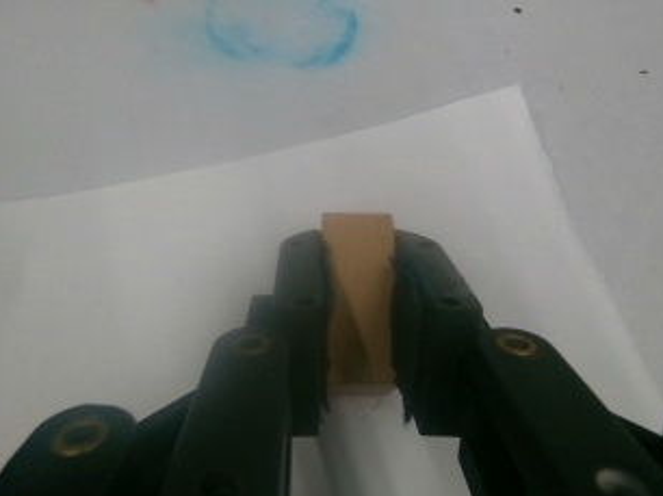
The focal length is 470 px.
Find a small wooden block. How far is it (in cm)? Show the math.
Position in the image: (358, 235)
Edge pixels: (358, 215), (358, 390)
Size in the image = 390 - 215 = 175 px
Real size ≈ 3.5 cm
Distance = focal length · real size / size in the image = 470 · 3.5 / 175 = 9.4 cm
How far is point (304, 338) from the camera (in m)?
0.075
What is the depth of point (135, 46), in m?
0.142
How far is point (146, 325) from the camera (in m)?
0.110
